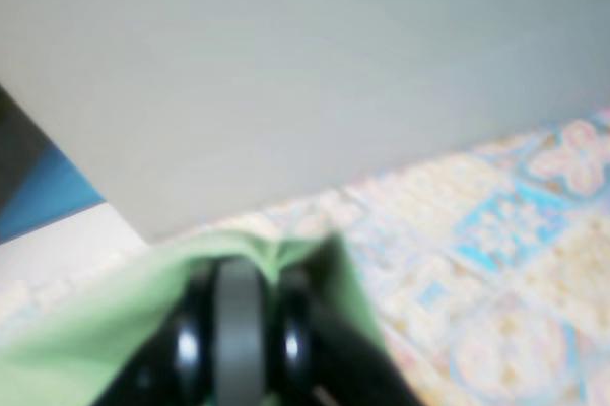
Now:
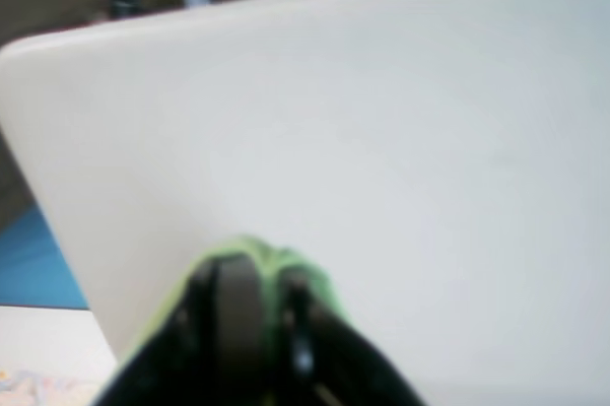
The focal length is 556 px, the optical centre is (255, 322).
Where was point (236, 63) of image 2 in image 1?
out of view
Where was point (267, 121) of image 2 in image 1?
out of view
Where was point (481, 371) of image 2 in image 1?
[442, 40]
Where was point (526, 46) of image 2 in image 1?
out of view
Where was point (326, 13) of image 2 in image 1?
out of view
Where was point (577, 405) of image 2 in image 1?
[562, 34]
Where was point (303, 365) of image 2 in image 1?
on the gripper
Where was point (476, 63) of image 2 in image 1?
out of view
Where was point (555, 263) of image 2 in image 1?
out of view
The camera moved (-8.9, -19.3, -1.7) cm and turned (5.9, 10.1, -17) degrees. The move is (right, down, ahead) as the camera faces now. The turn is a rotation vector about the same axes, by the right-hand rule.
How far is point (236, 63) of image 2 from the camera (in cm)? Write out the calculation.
Match in image 1: out of view, so can't triangulate
Depth by eye ≈ 41.3 cm
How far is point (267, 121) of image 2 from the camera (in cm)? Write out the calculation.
Match in image 1: out of view, so can't triangulate
Depth by eye ≈ 43.5 cm
